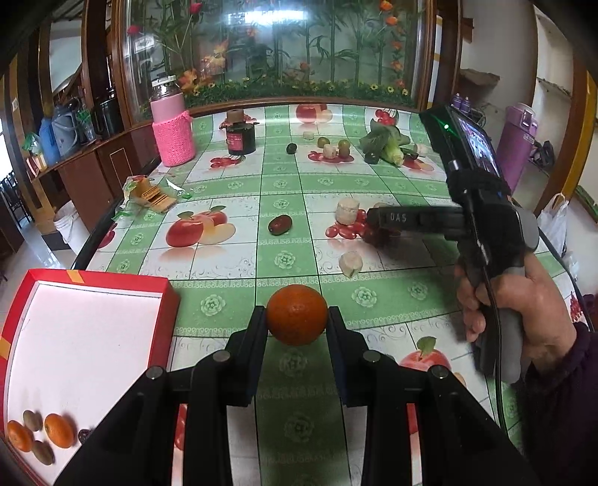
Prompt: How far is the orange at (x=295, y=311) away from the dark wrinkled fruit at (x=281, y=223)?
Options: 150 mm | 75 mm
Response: 150 mm

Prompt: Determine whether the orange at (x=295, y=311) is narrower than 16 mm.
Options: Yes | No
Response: No

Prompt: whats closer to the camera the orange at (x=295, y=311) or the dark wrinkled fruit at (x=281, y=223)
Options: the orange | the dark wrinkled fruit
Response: the orange

